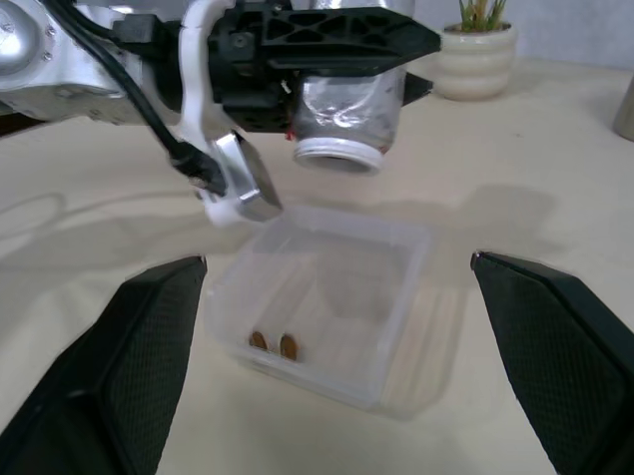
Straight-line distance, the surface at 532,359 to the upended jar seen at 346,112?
Around 11.8cm.
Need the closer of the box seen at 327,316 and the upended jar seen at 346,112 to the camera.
The upended jar is nearer.
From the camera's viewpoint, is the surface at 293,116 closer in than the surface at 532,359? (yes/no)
no
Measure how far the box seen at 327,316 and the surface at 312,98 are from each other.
Approximately 14.0cm.
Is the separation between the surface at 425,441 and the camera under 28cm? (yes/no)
yes
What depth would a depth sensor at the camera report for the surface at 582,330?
I'd estimate 6.4cm.
